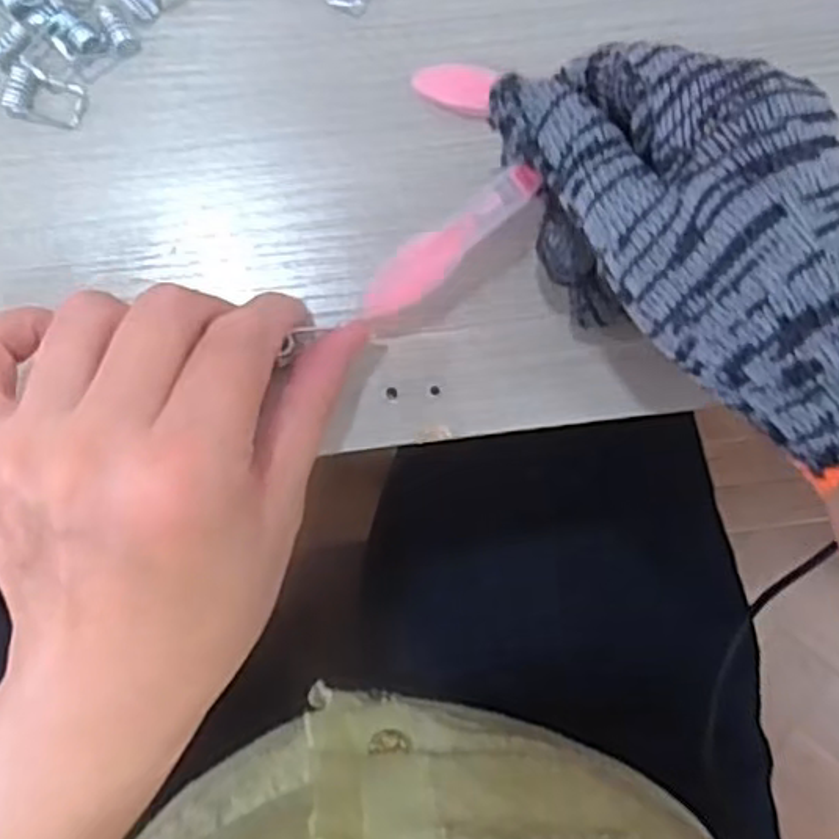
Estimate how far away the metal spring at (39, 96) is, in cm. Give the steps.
Endpoints: (3, 83), (84, 116)
Physical span ≈ 2.7 cm
Span in the image = sqrt((84 - 3)^2 + (116 - 83)^2) = 87 px
Focal length ≈ 910 px
Depth = focal length * physical span / span in the image = 910 * 2.7 / 87 = 28.2 cm
